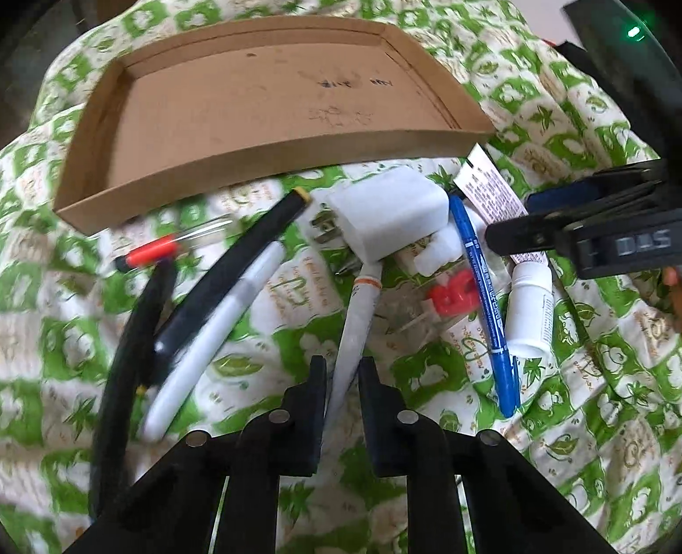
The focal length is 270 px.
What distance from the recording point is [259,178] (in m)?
0.160

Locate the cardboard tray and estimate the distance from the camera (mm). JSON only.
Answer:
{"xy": [265, 166], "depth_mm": 137}

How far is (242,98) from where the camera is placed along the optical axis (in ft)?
0.543

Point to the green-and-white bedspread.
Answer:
[587,408]

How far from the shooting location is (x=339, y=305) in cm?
14.4

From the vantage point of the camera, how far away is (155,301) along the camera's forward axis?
0.380 feet

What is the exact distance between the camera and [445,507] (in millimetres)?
40

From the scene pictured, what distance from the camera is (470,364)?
141 millimetres

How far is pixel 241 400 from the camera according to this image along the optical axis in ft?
0.373

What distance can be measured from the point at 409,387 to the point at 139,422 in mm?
141

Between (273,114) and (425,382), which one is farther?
(273,114)

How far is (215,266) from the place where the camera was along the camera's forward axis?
0.421 ft

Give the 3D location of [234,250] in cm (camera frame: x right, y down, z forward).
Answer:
(-5.6, -1.4, 13.4)

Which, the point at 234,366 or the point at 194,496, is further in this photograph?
the point at 234,366

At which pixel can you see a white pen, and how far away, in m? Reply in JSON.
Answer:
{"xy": [357, 324], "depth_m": 0.128}

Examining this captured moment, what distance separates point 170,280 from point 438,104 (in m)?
0.260

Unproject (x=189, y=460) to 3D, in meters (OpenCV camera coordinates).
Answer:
(-0.041, 0.048, 0.052)

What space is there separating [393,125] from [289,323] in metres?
0.166

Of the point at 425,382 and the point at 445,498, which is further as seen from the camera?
the point at 425,382

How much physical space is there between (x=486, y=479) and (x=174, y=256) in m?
0.171
